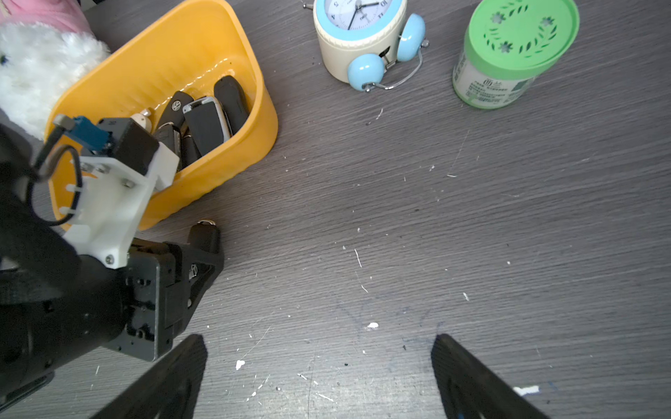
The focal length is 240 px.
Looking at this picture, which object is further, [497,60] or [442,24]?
[442,24]

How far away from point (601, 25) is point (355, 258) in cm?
27.9

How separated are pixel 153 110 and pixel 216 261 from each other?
0.676ft

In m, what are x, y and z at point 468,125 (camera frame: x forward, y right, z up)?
(0.214, 0.130, 0.072)

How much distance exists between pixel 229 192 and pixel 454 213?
0.232m

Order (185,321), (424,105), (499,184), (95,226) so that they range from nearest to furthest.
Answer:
(95,226) < (185,321) < (499,184) < (424,105)

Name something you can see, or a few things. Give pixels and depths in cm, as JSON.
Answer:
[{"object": "box", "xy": [174, 47], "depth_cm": 25.0}, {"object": "green-lidded jar", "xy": [508, 54], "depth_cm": 16.7}]

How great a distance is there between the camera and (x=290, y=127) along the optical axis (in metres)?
0.260

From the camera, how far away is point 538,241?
187 mm

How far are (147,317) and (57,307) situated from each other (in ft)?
0.142

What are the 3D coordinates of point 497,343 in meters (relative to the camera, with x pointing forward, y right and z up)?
(0.184, 0.134, -0.098)

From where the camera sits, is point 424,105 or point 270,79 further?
point 270,79

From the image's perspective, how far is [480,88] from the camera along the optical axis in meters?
0.194

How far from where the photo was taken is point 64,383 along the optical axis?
29.2cm

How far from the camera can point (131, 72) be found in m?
0.252

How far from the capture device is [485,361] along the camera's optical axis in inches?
7.26

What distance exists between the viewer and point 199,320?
255mm

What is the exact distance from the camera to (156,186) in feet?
0.617
